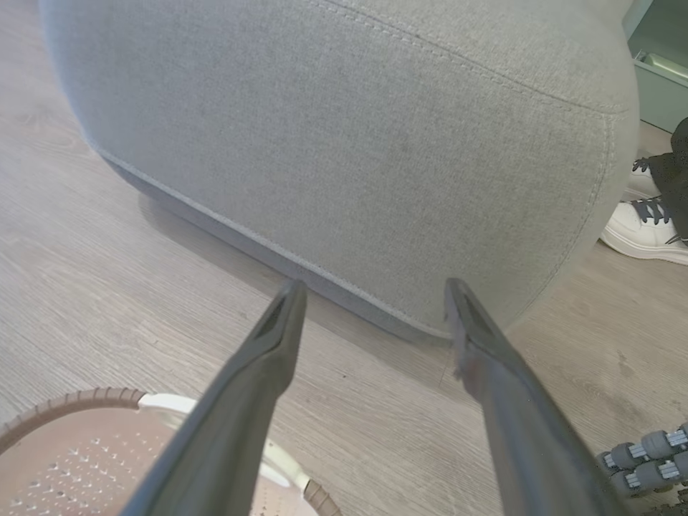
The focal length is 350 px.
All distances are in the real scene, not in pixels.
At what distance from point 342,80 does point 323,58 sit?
1.9 cm

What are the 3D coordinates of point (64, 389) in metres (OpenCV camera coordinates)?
(-0.280, 0.132, 0.379)

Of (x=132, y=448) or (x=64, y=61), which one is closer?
(x=132, y=448)

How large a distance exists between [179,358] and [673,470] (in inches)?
18.87

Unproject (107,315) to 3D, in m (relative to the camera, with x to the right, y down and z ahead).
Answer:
(-0.272, 0.067, 0.435)

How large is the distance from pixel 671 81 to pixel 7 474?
5.710 feet

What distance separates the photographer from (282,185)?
0.306 metres

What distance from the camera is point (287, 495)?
23.1 cm

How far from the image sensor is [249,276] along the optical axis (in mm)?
496

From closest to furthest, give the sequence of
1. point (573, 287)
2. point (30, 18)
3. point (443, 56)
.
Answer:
point (443, 56) < point (573, 287) < point (30, 18)

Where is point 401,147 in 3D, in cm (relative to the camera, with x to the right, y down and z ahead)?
(3.8, -7.4, 23.1)

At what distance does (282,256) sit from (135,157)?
0.625ft

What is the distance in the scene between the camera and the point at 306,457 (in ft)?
1.199

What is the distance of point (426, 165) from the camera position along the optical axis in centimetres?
23.1

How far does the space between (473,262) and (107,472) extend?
0.317 metres

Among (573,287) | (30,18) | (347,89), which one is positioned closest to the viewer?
(347,89)

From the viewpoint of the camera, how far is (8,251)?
47.0 centimetres

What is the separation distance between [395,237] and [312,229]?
0.268ft

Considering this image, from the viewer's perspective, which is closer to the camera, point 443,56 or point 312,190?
point 443,56

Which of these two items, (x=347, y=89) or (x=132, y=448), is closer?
(x=347, y=89)

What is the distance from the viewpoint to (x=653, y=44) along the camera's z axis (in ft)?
3.522

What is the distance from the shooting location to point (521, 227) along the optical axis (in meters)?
0.234

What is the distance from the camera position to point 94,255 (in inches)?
19.04
